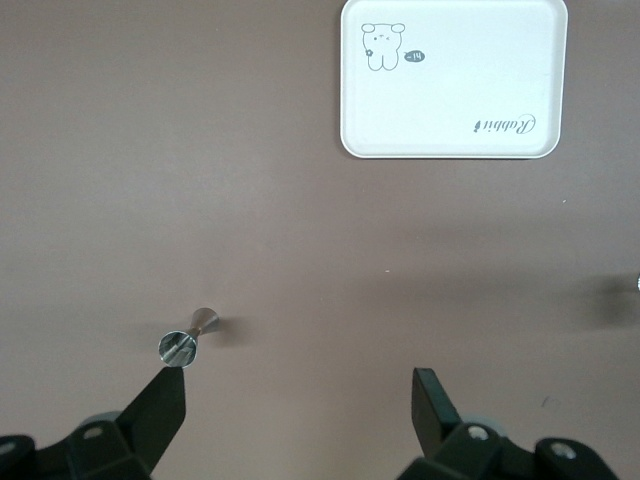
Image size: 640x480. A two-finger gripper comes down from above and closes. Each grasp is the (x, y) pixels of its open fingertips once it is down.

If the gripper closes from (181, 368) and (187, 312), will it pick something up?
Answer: Yes

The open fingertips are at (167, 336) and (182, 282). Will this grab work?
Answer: No

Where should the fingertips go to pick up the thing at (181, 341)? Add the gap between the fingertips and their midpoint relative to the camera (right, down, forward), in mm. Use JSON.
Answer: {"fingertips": [[168, 316], [198, 369]], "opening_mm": 79, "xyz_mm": [-181, 128, 501]}

